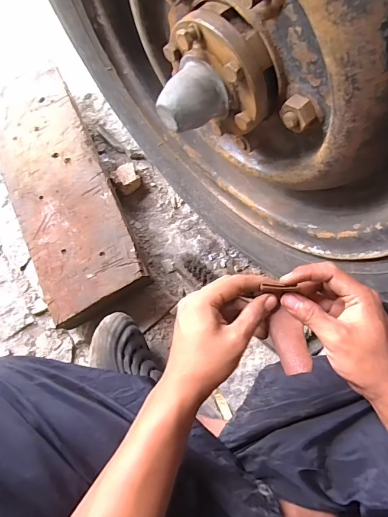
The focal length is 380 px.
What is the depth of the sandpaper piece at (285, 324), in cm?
36.6
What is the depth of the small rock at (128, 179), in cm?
69.2
